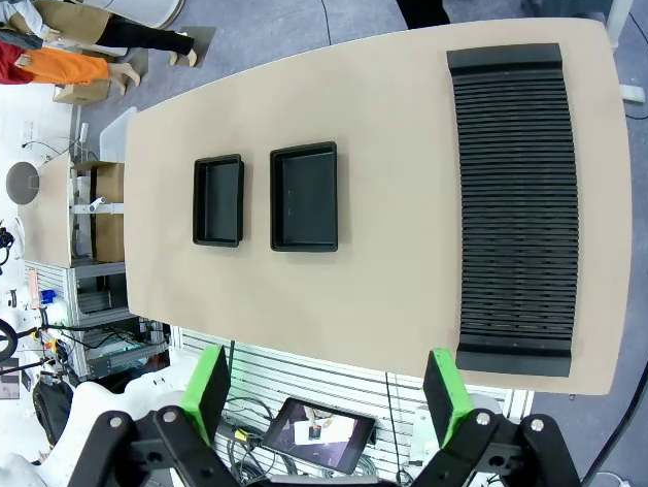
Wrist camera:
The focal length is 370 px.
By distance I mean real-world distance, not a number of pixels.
spatial distance the point at (474, 103) to the point at (115, 137)	2589 mm
the point at (192, 30) depth value	2046 mm
distance between the point at (465, 144) and the point at (22, 181)	2195 mm
relative depth the point at (225, 223) wrt the point at (465, 144)	267 mm
lens-to-point at (269, 251) distance	725 mm
